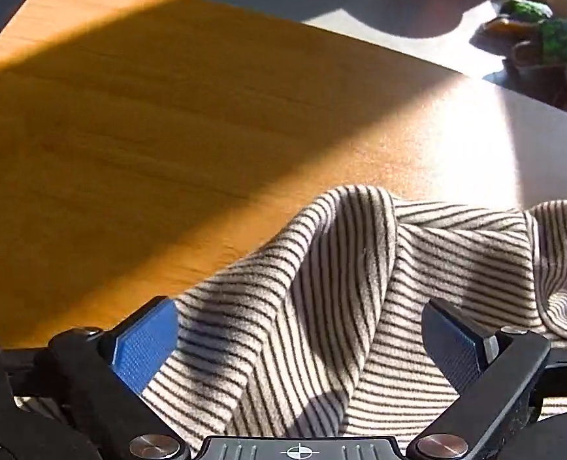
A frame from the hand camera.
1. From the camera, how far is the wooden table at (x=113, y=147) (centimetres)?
20.4 cm
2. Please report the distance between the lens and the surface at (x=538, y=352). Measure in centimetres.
8.8 cm
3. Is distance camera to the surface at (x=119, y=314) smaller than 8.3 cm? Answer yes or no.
No
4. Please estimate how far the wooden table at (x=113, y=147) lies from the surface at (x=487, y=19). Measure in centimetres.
131.9 cm
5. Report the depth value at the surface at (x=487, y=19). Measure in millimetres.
1209 mm
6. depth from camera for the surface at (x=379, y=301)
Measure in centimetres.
16.8 cm
